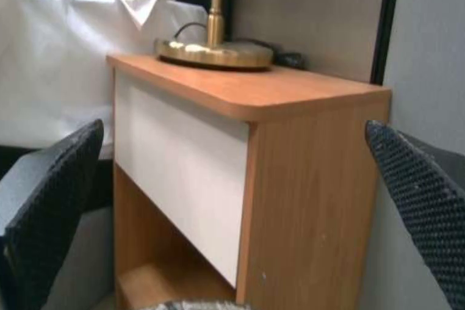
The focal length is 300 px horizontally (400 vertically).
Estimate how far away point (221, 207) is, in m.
0.34
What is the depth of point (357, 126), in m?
0.40
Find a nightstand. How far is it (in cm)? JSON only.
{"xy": [257, 149], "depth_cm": 28.2}
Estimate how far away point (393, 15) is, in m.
0.43
